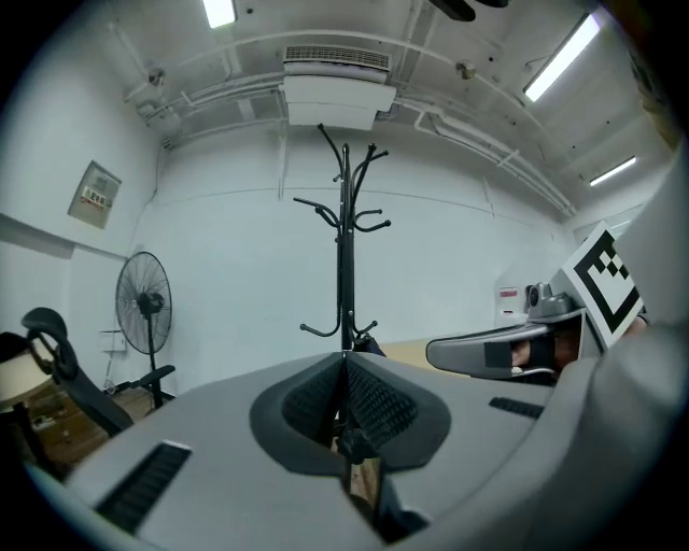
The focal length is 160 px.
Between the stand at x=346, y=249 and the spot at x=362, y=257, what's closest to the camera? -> The stand at x=346, y=249.
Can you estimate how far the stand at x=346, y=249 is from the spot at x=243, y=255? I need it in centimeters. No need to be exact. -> 123cm.
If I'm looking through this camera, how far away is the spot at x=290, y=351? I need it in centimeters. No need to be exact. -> 126cm.
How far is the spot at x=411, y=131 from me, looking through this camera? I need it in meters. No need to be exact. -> 1.86m.
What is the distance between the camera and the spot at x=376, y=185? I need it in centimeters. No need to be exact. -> 166cm.
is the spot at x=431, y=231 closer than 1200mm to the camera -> No.
